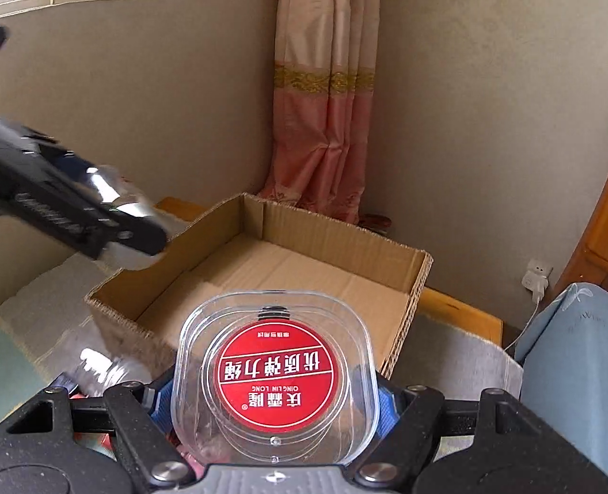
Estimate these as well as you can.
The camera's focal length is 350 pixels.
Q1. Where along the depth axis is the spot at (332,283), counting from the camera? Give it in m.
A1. About 0.411 m.

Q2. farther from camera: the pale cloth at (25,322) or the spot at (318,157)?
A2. The spot at (318,157).

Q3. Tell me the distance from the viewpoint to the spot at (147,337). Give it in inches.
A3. About 9.4 in.

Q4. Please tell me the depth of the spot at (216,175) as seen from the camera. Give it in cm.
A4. About 78.7 cm.

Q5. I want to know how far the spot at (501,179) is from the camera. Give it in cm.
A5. About 91.8 cm.

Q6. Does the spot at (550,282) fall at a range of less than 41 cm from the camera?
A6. Nope.

